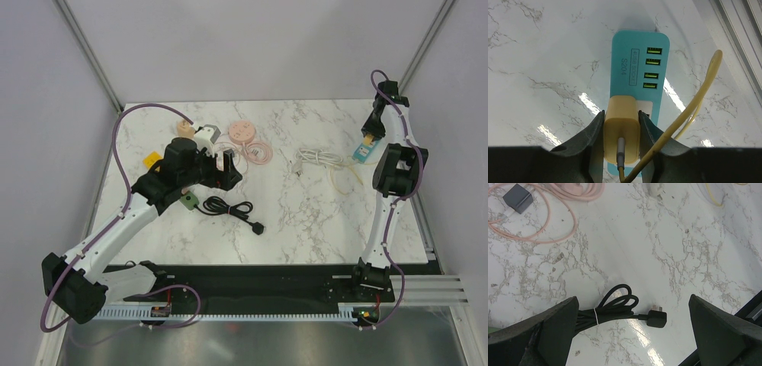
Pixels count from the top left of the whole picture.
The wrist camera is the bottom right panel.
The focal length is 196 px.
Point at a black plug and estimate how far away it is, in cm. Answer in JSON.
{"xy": [655, 318], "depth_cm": 35.5}
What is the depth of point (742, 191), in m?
0.525
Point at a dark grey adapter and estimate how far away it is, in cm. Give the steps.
Pixel: (518, 198)
Edges: (510, 206), (527, 190)
Size in the image = sqrt((527 - 510)^2 + (206 - 190)^2) = 23 px
True size ≈ 3.7 cm
Distance from the camera = focal length * true size / size in the image = 196 * 3.7 / 23 = 31.5 cm
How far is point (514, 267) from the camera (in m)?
0.319
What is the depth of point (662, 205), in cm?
43.2
